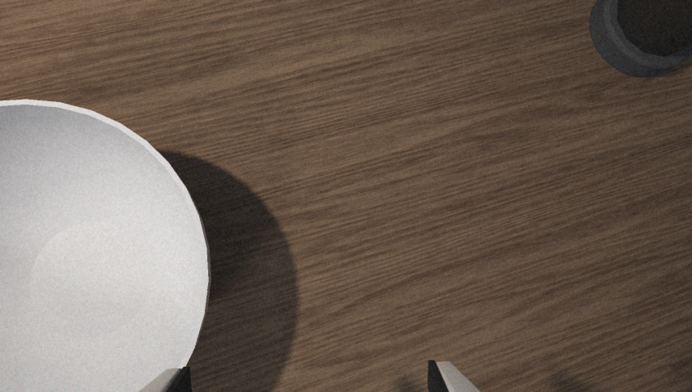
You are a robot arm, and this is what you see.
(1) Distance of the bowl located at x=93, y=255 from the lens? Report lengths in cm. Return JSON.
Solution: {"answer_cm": 26.4}
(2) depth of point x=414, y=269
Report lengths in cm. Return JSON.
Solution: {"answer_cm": 28.7}
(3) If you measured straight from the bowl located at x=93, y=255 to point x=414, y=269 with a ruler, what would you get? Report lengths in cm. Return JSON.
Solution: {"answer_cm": 23.4}
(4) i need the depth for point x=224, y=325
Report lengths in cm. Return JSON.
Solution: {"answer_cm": 26.8}
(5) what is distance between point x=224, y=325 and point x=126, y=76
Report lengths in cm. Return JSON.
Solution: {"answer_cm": 20.6}
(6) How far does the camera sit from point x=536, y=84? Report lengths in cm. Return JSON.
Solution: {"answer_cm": 32.3}
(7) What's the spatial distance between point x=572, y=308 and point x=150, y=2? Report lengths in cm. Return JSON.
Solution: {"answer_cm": 41.8}
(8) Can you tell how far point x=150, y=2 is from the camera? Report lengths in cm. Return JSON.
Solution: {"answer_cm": 30.3}
